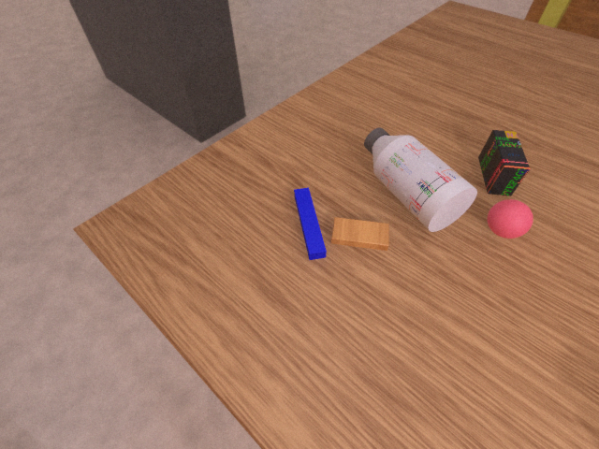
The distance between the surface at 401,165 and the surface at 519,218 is 12.3 cm.
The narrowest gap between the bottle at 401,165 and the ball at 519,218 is 1.9 cm.
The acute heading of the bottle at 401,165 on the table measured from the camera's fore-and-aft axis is 28 deg.
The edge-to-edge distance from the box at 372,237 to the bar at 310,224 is 0.9 cm.
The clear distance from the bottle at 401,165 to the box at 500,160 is 5.1 cm.
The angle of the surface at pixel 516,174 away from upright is 0 deg.
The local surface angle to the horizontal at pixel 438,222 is 90 deg.
